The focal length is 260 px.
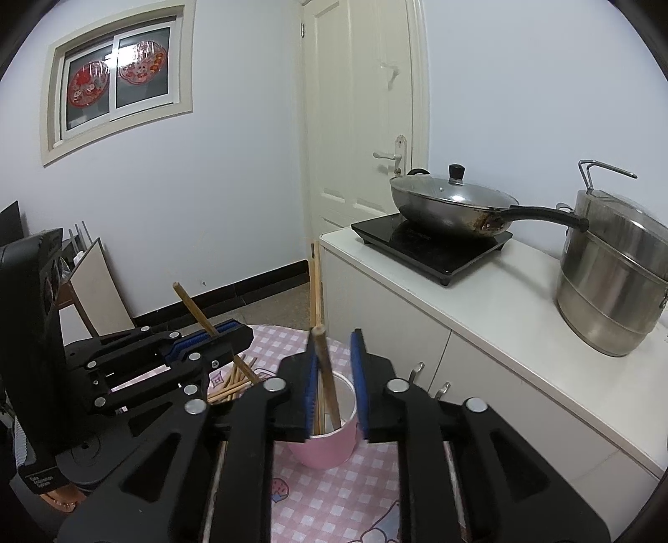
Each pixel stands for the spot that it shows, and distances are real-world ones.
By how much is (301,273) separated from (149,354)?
6.086 ft

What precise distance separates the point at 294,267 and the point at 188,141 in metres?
1.165

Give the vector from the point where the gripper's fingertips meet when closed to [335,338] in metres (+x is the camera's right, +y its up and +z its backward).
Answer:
(0.006, -0.160, -0.618)

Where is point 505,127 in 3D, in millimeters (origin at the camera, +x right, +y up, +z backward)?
(506, 424, -545)

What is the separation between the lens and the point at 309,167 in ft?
5.087

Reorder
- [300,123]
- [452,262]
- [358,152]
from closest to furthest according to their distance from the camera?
[452,262] < [358,152] < [300,123]

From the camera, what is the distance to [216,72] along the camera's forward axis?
3.452 ft

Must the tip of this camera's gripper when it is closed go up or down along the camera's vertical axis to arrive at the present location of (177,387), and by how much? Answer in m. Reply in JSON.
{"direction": "down", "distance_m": 0.021}

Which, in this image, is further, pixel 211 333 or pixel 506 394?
pixel 506 394

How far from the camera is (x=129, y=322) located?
1.224 meters

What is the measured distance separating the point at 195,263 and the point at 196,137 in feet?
2.587

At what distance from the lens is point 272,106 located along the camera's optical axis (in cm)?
132.9

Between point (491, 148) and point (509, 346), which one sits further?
point (491, 148)

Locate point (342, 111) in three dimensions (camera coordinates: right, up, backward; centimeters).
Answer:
(4.5, 80.2, -111.7)

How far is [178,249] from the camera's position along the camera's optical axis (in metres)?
1.403

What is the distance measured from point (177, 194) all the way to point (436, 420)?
1609 millimetres

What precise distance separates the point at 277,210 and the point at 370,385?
1.694 m

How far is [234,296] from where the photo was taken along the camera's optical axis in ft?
5.681

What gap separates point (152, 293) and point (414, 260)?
163.9 cm

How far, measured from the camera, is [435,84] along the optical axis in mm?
670

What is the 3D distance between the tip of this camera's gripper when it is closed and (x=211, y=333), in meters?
0.081

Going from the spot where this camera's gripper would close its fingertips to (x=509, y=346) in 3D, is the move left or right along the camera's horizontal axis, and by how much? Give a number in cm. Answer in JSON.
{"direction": "right", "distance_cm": 25.6}

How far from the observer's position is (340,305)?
25.95 inches

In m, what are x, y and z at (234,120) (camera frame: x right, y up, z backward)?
(-0.581, 0.894, -1.258)

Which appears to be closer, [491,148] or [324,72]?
[491,148]

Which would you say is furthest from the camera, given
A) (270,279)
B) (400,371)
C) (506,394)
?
(270,279)

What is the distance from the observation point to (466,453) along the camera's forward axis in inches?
1.95
